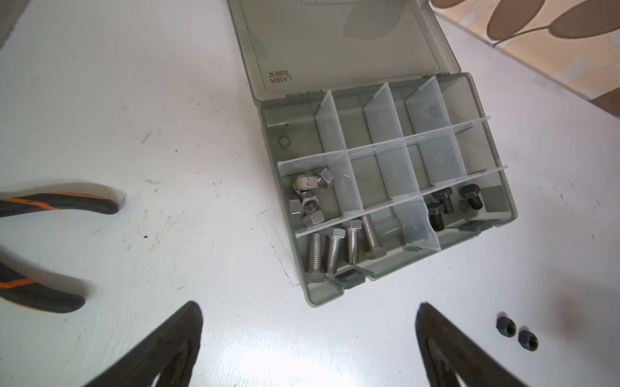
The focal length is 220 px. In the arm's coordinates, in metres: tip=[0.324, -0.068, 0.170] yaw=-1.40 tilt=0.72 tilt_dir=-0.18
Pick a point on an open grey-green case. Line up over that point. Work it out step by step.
Open grey-green case: pixel (355, 50)
Spot straight below the gripper: (269, 269)
Offset right in the picture ≈ 0.110 m
Offset up in the picture ≈ 0.276 m
Picture right, in the arm's axes = (cos(yaw), sin(yaw)) = (cos(-1.40), sin(-1.40)) = (0.170, -0.985)
Picture up, in the arm's axes = (-sin(yaw), cos(yaw)) = (0.985, 0.170)
Move = offset right × picture right + offset up × picture up = 0.110 × (0.170, -0.985) + 0.276 × (0.985, 0.170) = (0.291, -0.061) m
New position = tip + move = (0.324, -0.068) + (0.291, -0.061) = (0.615, -0.129) m
Length of the move = √(0.291² + (-0.061)²) = 0.297 m
Lined up to begin with (within 0.02 m)? 0.297 ≥ 0.02, so no
